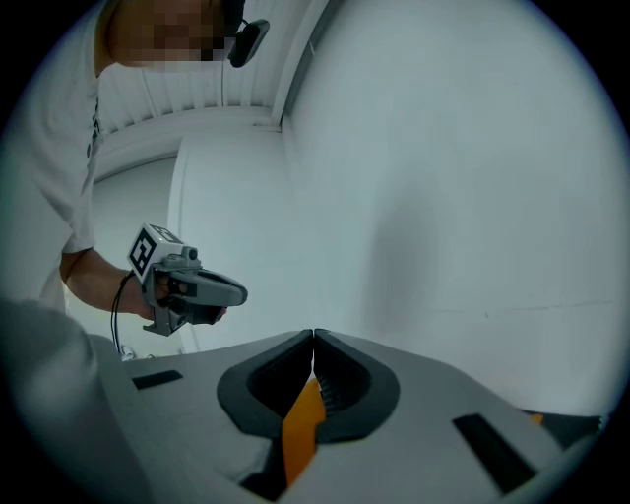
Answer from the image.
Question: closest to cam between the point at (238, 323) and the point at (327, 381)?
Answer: the point at (327, 381)

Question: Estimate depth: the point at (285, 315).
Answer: about 103.8 cm

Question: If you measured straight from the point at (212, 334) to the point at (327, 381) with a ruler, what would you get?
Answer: about 112.9 cm

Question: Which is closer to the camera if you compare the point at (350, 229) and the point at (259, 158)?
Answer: the point at (350, 229)

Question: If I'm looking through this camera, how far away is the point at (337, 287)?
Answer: about 89.5 cm

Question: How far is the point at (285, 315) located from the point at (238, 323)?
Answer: about 34.0 cm

